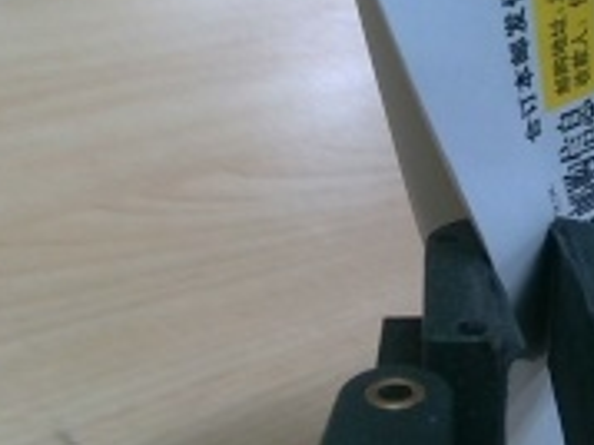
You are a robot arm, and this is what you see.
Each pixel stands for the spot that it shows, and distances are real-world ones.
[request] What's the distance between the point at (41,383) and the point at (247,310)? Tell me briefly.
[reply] Straight line: 46 millimeters.
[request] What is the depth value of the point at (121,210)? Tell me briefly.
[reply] Looks like 199 millimeters.
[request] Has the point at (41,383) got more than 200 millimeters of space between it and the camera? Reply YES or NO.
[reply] NO
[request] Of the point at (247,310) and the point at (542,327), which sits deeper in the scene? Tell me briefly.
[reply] That's the point at (247,310).
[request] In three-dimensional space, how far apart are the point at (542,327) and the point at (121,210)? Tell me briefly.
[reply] Roughly 128 millimeters in a straight line.
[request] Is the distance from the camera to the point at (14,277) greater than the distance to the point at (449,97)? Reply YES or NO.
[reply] YES
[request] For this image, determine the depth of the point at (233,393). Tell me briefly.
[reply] The depth is 165 millimeters.
